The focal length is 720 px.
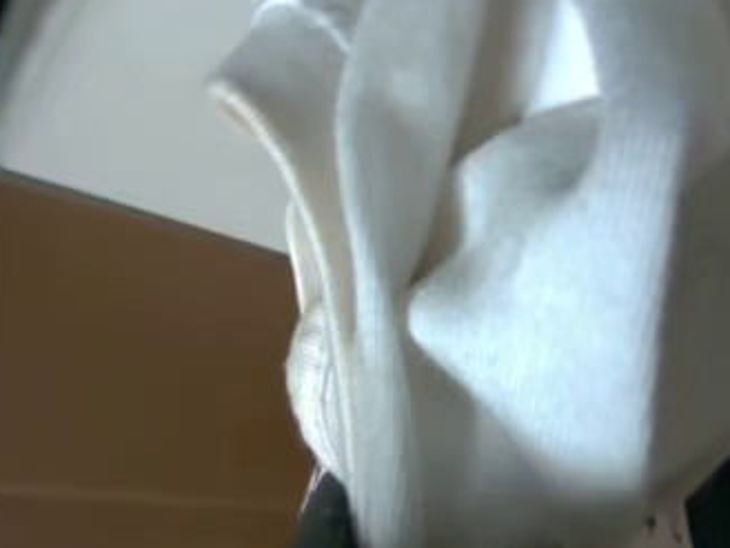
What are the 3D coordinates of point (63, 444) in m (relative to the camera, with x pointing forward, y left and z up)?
(0.538, 0.213, -0.121)

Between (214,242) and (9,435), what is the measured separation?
8.37 inches

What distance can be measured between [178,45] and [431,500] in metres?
0.39

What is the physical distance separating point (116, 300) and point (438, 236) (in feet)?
1.74

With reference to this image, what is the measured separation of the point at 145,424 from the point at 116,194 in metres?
0.18

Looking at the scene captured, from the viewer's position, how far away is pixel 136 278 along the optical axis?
592 millimetres

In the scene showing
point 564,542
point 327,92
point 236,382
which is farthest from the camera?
point 236,382

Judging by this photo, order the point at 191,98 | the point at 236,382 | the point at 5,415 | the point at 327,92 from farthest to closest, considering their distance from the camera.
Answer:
the point at 236,382 → the point at 5,415 → the point at 191,98 → the point at 327,92

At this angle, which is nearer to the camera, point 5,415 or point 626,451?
point 626,451

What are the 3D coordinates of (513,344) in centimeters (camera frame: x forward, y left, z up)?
(7.8, -1.6, -0.8)

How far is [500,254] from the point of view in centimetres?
8.3

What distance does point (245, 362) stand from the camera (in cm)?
63.0

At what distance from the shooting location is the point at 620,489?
7.3 cm

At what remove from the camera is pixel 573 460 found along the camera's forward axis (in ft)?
0.24

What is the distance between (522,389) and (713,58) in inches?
1.82

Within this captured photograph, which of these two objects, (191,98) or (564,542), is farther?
(191,98)

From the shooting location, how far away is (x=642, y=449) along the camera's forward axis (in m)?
0.07

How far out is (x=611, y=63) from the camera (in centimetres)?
8.3

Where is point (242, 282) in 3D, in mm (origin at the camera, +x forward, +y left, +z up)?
(643, 104, -7)

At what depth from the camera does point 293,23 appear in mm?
103

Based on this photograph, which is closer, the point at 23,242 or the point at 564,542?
the point at 564,542

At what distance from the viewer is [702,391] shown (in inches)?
3.63

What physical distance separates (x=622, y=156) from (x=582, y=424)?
30mm
